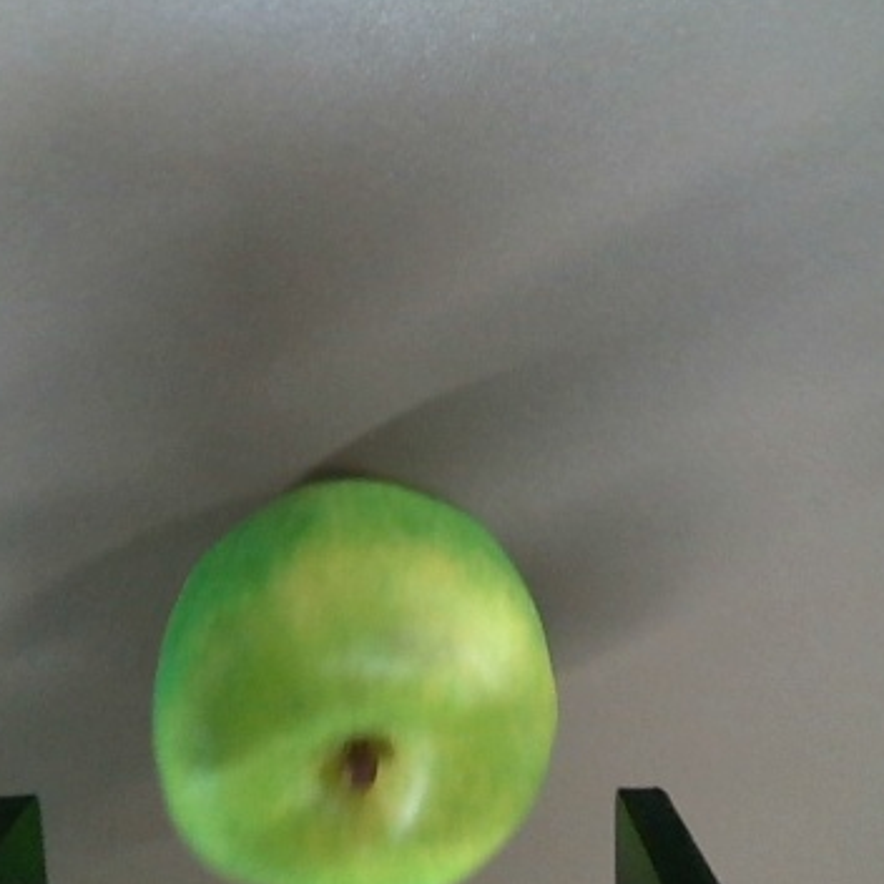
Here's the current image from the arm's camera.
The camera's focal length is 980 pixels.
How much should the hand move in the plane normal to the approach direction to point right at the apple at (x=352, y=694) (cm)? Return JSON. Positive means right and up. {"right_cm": 0.4, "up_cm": 1.9}
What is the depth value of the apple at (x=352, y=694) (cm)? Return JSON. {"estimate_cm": 16.6}
